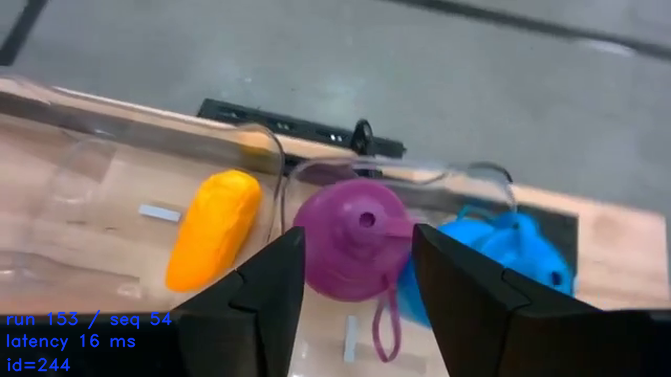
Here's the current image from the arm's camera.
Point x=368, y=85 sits 135.3 centimetres from the camera.
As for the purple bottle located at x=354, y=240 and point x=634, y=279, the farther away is point x=634, y=279.
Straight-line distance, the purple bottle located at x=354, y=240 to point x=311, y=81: 128.1 centimetres.
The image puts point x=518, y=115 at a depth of 136.1 centimetres.
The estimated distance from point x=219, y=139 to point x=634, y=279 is 44.0 centimetres.
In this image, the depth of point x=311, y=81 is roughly 134.2 centimetres.
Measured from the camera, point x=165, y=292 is 31.4 centimetres away.
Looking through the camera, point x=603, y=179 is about 130.5 centimetres away.
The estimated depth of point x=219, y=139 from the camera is 34.1 centimetres.
